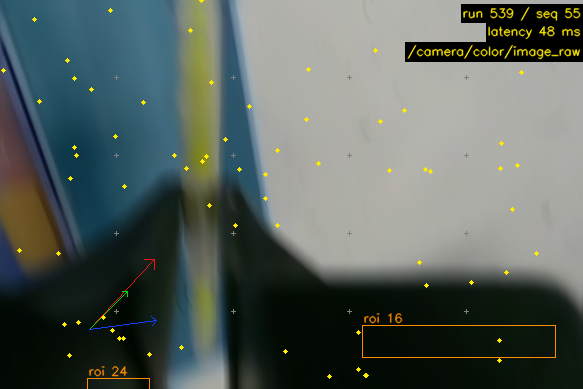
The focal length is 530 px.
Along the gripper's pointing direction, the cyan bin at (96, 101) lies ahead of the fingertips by 0.081 meters.
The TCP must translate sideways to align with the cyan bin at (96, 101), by 0.051 meters to the left.
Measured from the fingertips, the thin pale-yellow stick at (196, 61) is 0.037 meters away.
